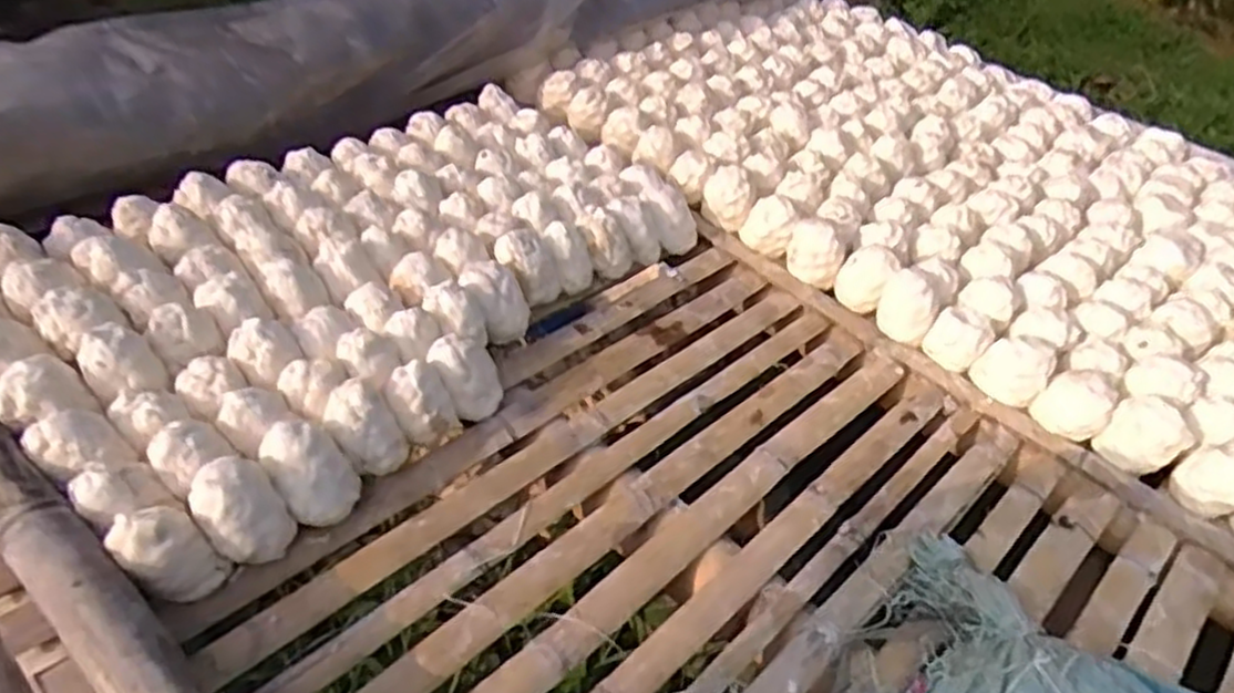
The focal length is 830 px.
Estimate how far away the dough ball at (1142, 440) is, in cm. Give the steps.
Edge pixels: (1120, 401), (1185, 451)
True size ≈ 10.3 cm
Size in pixels = √((1185 − 1120)² + (451 − 401)²) = 82 px
Depth = focal length × true size / size in pixels = 830 × 10.3 / 82 = 104.3 cm
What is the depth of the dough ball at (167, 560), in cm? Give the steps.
Edge pixels: (119, 513), (196, 600)
True size ≈ 10.0 cm
Size in pixels = √((196 − 119)² + (600 − 513)²) = 116 px
Depth = focal length × true size / size in pixels = 830 × 10.0 / 116 = 71.6 cm
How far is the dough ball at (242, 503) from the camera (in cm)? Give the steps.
Edge pixels: (210, 461), (273, 561)
True size ≈ 10.6 cm
Size in pixels = √((273 − 210)² + (561 − 461)²) = 118 px
Depth = focal length × true size / size in pixels = 830 × 10.6 / 118 = 74.6 cm
